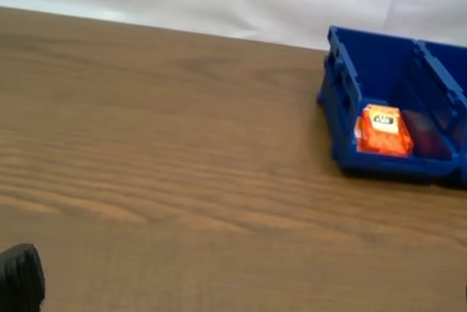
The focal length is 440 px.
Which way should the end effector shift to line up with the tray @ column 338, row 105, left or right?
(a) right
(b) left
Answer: a
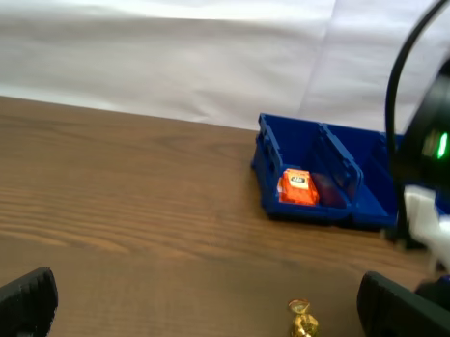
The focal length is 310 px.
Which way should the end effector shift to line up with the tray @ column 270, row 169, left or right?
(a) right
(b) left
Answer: a
